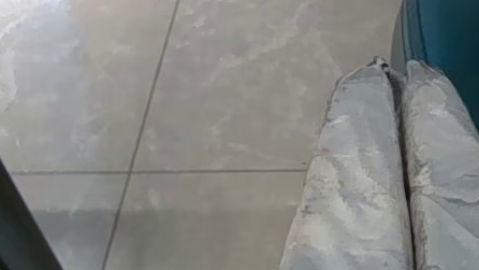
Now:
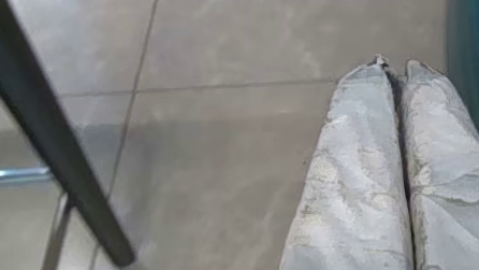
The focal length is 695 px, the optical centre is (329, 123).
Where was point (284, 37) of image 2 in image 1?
[295, 115]
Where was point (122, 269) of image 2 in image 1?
out of view
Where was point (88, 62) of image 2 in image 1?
[82, 135]
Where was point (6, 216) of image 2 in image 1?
out of view
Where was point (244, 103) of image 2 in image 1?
[249, 192]
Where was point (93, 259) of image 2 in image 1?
out of view
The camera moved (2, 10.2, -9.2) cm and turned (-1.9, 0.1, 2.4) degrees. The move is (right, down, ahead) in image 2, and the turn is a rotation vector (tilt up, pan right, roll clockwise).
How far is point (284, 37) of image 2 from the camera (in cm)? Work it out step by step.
Match in image 1: (295, 115)
Lens distortion: small
Corrected for the turn = (295, 115) rotated by (1.9, -0.1, -2.4) degrees = (293, 93)
Parallax in y = 93 - 37 = 56 px
Pixels from centre = 93 - 123 = -30 px
Depth = (focal length · move down - pixels from centre · move ahead) / parallax = (695 · 10.2 - (-30) · (-9.2)) / 56 = (7089 - 276) / 56 = 6813 / 56 = 121.7 cm
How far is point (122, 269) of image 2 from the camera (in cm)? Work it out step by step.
Match in image 1: out of view, so can't triangulate
Depth ≈ 90.9 cm
